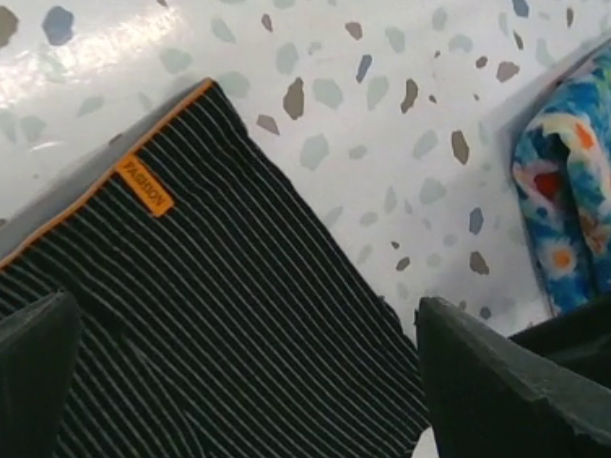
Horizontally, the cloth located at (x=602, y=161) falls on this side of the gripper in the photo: right
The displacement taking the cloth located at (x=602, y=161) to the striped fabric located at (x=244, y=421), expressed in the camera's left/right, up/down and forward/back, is 20 cm left, 13 cm down and 6 cm back.
